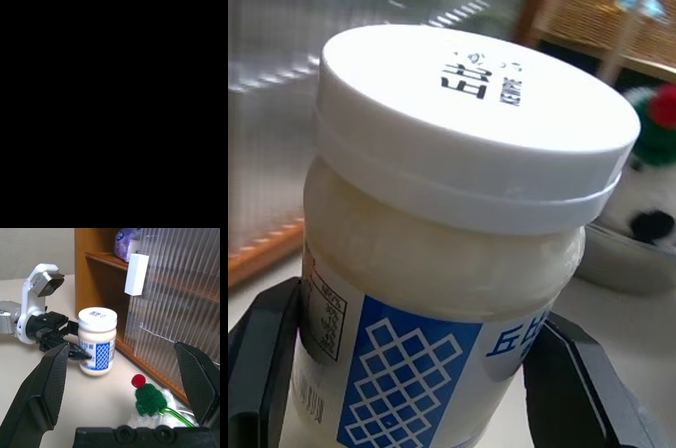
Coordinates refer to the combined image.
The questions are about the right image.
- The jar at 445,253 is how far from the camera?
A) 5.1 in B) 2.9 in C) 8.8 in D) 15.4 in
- B
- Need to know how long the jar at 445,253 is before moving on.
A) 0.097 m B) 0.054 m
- A
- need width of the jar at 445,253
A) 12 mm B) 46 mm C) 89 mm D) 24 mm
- B
